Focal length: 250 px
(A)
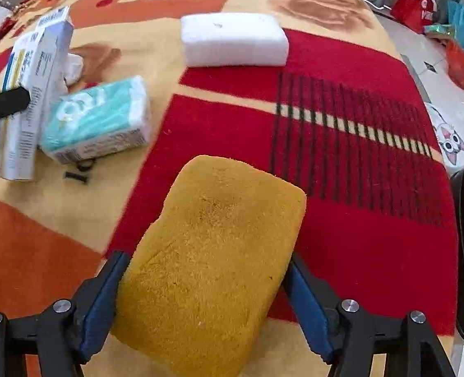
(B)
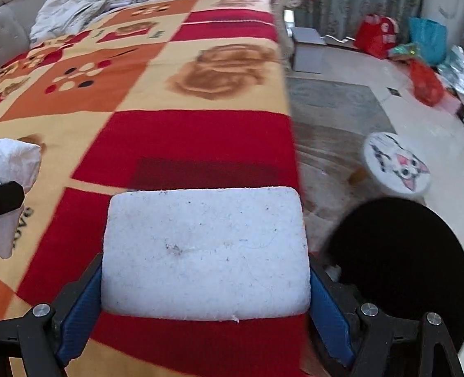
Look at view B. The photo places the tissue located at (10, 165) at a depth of 122mm.
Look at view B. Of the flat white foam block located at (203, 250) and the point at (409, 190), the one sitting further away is the point at (409, 190).
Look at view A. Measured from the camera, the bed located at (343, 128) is 171mm away.
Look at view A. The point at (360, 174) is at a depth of 154mm.
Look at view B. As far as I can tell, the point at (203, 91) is 327mm from the camera.
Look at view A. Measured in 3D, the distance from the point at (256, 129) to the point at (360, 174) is 77mm.
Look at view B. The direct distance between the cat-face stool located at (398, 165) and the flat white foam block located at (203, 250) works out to 784mm.
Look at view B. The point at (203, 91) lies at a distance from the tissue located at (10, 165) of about 261mm.
